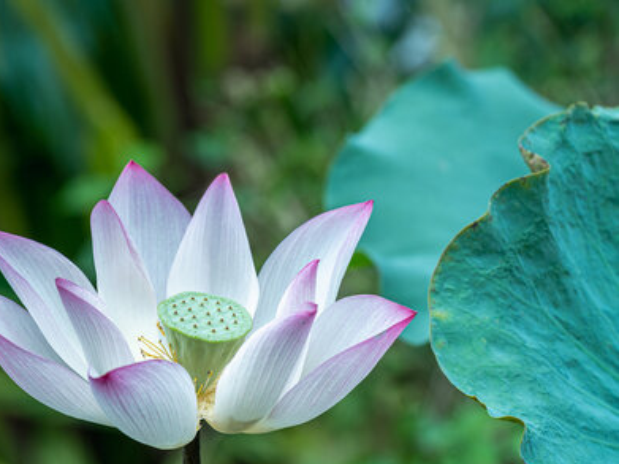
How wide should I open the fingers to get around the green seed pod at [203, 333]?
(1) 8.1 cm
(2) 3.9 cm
2
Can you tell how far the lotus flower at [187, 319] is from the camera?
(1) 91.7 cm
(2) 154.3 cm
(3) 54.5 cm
3
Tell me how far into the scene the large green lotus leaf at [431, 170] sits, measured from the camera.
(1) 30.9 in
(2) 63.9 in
1
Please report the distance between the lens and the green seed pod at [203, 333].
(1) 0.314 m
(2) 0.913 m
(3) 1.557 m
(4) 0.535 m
4
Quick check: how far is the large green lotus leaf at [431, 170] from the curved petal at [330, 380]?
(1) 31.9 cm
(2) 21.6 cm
1
